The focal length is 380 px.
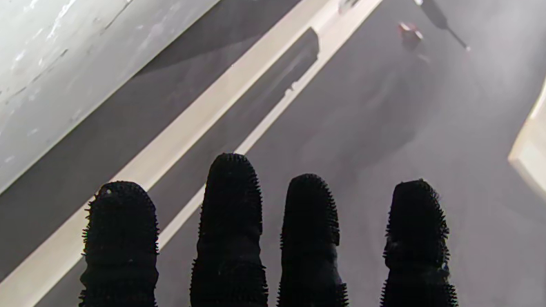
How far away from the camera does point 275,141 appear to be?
22.91 inches

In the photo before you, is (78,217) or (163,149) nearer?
(78,217)

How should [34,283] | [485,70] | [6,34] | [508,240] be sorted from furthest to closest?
[485,70] → [508,240] → [34,283] → [6,34]

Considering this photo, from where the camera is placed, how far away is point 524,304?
67.4cm

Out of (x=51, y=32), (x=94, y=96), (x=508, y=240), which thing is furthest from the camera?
(x=508, y=240)

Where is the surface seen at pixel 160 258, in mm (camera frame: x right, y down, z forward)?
(-137, 130, 472)

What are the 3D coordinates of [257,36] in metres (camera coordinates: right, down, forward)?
(-0.022, -0.185, 0.622)

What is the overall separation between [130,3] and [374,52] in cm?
45.5

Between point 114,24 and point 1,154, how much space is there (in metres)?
0.163

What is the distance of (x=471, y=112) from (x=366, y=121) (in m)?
0.266

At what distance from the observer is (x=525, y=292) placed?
0.683 meters

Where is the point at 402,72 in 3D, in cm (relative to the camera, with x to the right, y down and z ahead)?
(24.9, -15.5, 71.5)

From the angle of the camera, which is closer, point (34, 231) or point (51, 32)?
point (51, 32)

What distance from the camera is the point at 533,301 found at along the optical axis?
2.252 feet

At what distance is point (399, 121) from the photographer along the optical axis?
0.682 metres

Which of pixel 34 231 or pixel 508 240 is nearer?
pixel 34 231

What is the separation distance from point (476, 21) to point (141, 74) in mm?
724

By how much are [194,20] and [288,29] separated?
6.25 inches

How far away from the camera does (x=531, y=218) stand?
29.18 inches

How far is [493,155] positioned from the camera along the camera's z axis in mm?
747

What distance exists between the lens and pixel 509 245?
0.701 m

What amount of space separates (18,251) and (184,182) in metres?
0.191

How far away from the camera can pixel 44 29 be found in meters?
0.308
